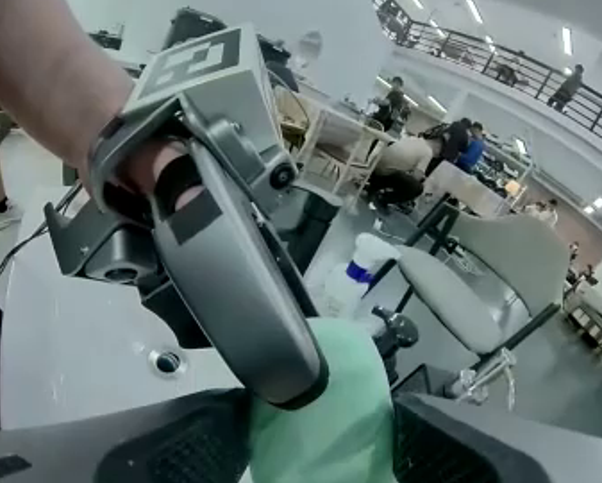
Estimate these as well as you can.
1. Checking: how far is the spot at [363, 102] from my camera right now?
roughly 17.3 feet
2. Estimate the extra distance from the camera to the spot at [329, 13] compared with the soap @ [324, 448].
roughly 11.1 feet
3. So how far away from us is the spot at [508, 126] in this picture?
roughly 15.1 feet
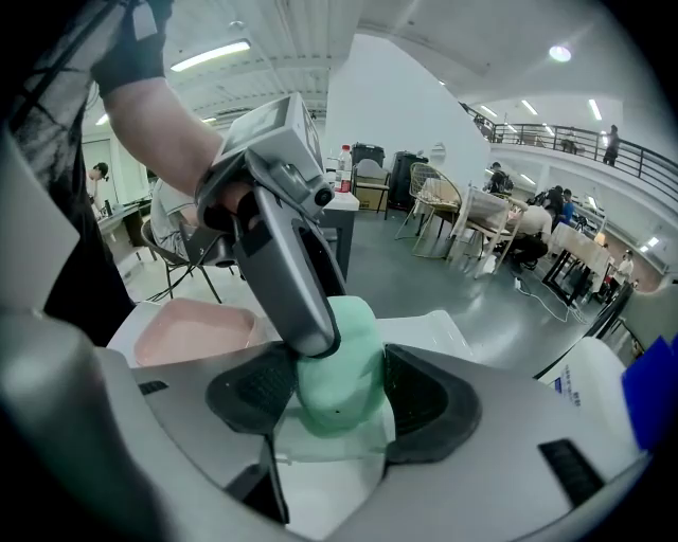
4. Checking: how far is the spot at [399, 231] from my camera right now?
roughly 6.1 feet
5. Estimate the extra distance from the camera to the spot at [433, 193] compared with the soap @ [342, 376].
roughly 4.2 feet
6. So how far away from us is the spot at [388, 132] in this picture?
roughly 7.7 feet
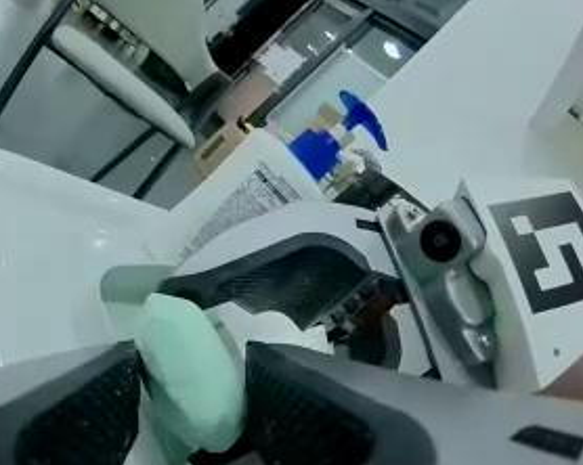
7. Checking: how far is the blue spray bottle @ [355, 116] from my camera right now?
roughly 0.6 feet
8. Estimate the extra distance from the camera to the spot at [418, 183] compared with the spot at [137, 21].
roughly 6.2 feet
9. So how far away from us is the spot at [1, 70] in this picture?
roughly 2.7 feet
